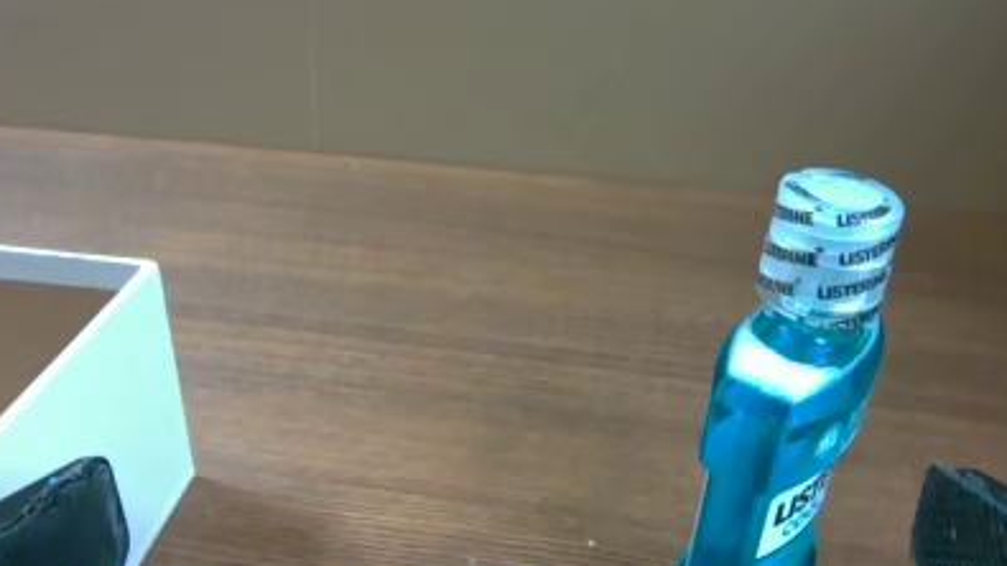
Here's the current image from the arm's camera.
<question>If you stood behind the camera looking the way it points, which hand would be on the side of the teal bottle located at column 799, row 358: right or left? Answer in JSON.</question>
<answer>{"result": "right"}</answer>
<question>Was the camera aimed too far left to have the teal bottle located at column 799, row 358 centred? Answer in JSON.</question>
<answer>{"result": "yes"}</answer>
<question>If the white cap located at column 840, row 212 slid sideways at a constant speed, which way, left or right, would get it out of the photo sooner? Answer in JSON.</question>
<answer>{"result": "right"}</answer>
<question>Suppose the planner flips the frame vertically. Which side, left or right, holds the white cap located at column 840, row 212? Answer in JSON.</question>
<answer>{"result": "right"}</answer>
